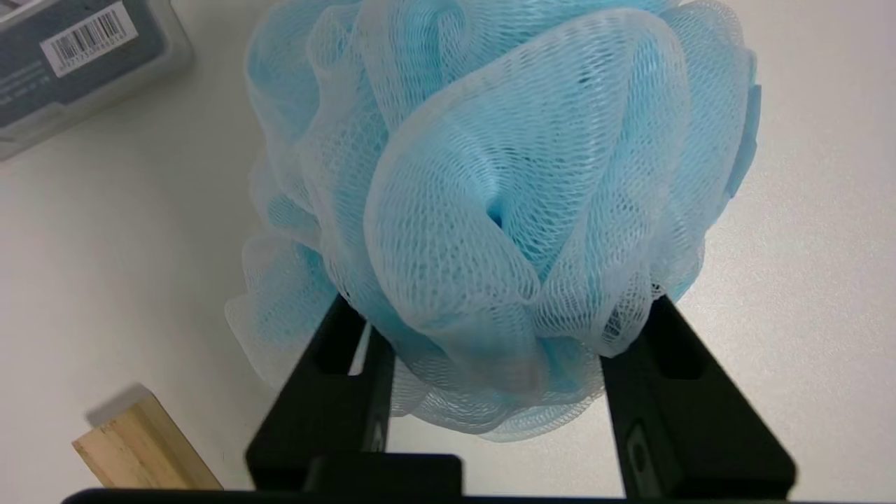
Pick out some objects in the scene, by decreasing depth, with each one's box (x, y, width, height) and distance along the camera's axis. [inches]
wooden block: [73, 395, 149, 94]; 7.3 in
gray plastic box: [0, 0, 192, 160]; 6.6 in

